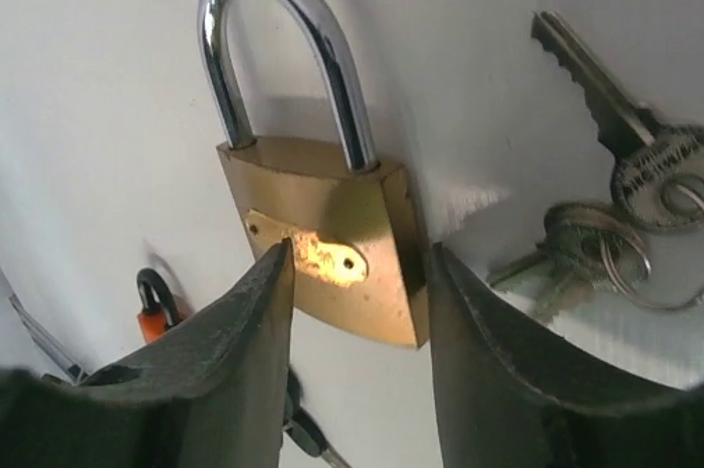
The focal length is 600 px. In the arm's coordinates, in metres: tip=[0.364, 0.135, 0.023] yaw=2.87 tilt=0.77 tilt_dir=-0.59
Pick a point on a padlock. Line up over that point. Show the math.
Padlock: pixel (321, 195)
Spot straight below the gripper: (362, 253)
Error right in the picture ≈ -0.011 m
Error up in the picture ≈ 0.014 m
Picture right, in the arm's axes = (cos(yaw), sin(yaw)) = (cos(2.87), sin(2.87)) = (-0.963, 0.268)
Picture up, in the arm's axes = (-sin(yaw), cos(yaw)) = (-0.268, -0.963)
Move = error right × picture right + error up × picture up = -0.011 × (-0.963, 0.268) + 0.014 × (-0.268, -0.963) = (0.007, -0.016) m
Target = tip + move = (0.364, 0.135) + (0.007, -0.016) = (0.371, 0.119) m
Distance to move = √(0.007² + (-0.016)²) = 0.017 m
Lined up to begin with (within 0.02 m)? 0.017 < 0.02, so yes
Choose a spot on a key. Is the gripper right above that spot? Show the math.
Key: pixel (665, 153)
Spot straight below the gripper: (362, 253)
Error right in the picture ≈ 0.055 m
Error up in the picture ≈ 0.049 m
Picture right, in the arm's axes = (cos(yaw), sin(yaw)) = (cos(2.87), sin(2.87)) = (-0.963, 0.268)
Picture up, in the arm's axes = (-sin(yaw), cos(yaw)) = (-0.268, -0.963)
Move = error right × picture right + error up × picture up = 0.055 × (-0.963, 0.268) + 0.049 × (-0.268, -0.963) = (-0.066, -0.032) m
Target = tip + move = (0.364, 0.135) + (-0.066, -0.032) = (0.298, 0.103) m
Distance to move = √((-0.066)² + (-0.032)²) = 0.073 m
Lined up (within 0.02 m)? 0.073 ≥ 0.02, so no
